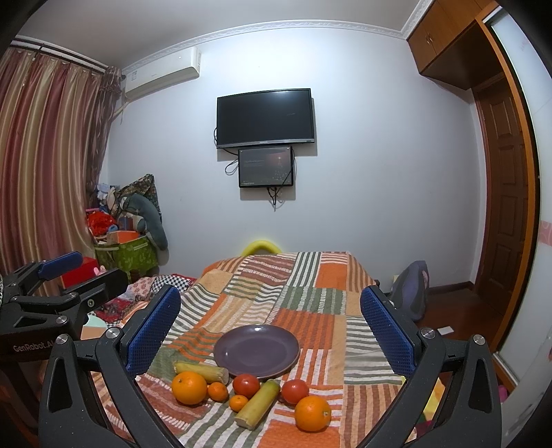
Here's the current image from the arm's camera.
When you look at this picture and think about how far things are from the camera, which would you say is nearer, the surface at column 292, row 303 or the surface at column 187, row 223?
The surface at column 292, row 303

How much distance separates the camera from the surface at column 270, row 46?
1.33 meters

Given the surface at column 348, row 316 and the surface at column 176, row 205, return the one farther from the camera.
The surface at column 176, row 205

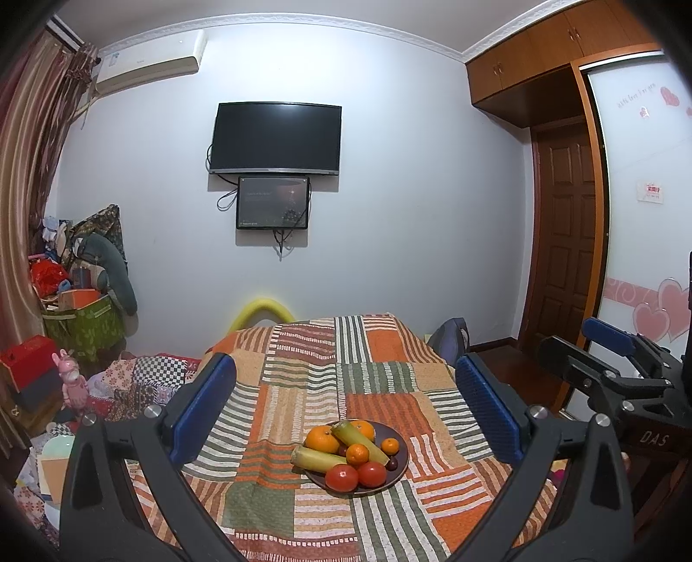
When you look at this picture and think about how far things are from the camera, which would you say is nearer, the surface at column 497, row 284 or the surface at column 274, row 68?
The surface at column 274, row 68

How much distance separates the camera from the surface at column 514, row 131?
1.74 meters

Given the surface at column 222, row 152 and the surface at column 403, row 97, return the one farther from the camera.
The surface at column 403, row 97

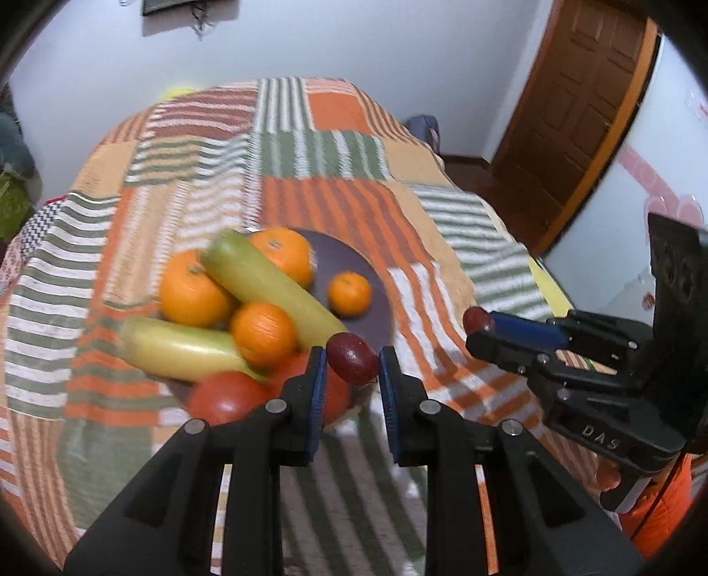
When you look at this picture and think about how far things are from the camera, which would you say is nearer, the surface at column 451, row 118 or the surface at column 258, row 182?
The surface at column 258, row 182

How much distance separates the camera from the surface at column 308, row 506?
0.13 meters

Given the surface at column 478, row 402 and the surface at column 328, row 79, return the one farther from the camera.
The surface at column 328, row 79

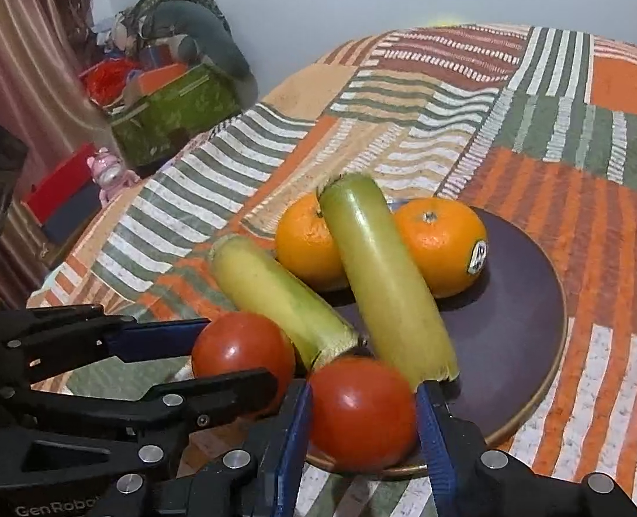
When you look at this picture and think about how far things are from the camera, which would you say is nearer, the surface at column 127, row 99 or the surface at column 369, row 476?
The surface at column 369, row 476

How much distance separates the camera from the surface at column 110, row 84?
1.32 meters

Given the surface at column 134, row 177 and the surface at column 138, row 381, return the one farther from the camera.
The surface at column 134, row 177

